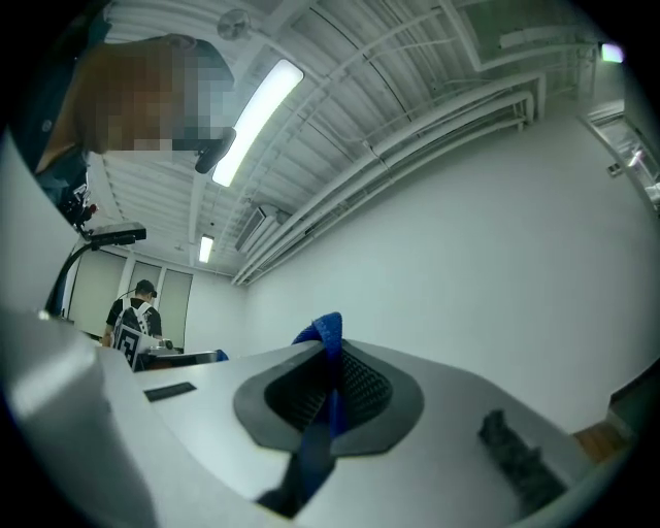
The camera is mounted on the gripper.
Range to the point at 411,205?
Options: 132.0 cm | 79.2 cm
132.0 cm

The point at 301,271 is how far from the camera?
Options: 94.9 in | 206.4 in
94.9 in

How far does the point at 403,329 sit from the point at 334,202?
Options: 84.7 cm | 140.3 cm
140.3 cm

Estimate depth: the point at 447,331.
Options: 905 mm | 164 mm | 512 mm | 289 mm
905 mm

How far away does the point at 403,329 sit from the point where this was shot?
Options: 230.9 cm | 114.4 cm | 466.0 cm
114.4 cm

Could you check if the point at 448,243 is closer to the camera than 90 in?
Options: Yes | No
Yes

